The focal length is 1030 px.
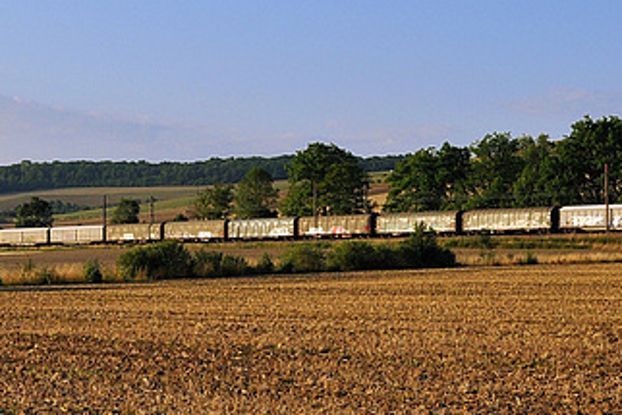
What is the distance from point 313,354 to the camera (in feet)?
62.7

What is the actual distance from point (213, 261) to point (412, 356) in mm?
37821

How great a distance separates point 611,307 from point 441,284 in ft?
44.5

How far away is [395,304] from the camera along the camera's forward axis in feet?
102

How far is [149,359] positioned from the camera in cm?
1897

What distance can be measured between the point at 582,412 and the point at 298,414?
3.55 metres

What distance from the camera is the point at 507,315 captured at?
1039 inches

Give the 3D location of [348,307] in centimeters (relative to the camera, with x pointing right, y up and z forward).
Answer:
(111, -292, 2990)

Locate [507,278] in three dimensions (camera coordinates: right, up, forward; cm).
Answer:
(872, -319, 4512)

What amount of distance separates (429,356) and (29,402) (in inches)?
279

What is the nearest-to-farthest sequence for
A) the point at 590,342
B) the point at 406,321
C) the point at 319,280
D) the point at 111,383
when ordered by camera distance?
the point at 111,383, the point at 590,342, the point at 406,321, the point at 319,280

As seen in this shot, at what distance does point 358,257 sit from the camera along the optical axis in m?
58.9

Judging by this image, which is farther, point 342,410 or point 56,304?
point 56,304

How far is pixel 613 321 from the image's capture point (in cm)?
2414

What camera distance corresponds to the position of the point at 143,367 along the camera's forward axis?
17.9 metres

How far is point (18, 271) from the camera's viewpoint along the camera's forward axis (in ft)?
177

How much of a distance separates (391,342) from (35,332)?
898 centimetres

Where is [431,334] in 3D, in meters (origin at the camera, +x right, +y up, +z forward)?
(2.56, -2.71, 21.68)

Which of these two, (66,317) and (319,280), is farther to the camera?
(319,280)

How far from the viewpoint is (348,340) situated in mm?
20986

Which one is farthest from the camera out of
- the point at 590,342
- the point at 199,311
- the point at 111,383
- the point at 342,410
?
the point at 199,311

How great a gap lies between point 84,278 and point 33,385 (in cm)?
3696
